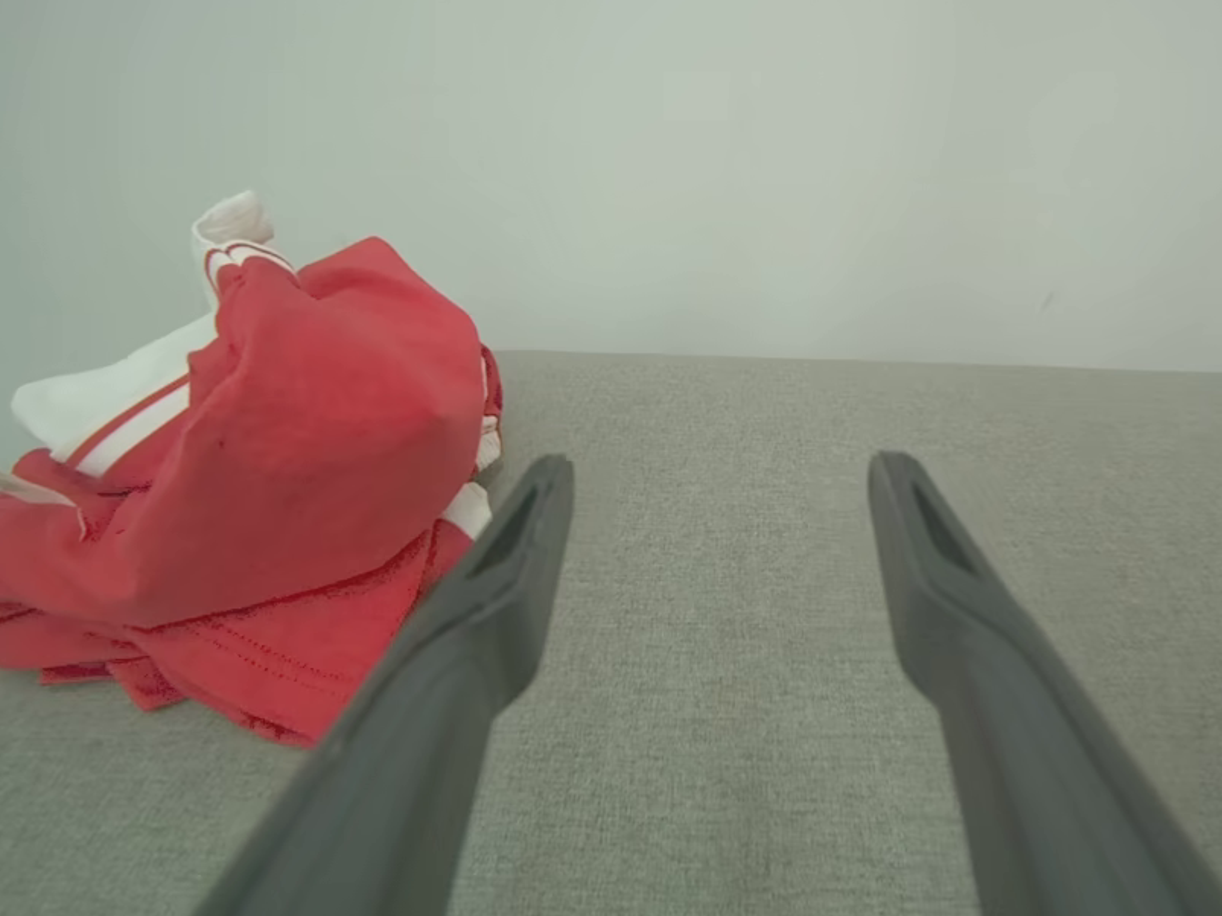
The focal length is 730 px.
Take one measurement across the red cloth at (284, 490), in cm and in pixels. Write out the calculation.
Real size ~ 18.6 cm
Opposite edges: (68, 680), (473, 325)
Size in pixels = sqrt((473 - 68)**2 + (680 - 325)**2) = 539 px
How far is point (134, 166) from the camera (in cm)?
57.5
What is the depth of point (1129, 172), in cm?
57.0
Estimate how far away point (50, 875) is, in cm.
18.8
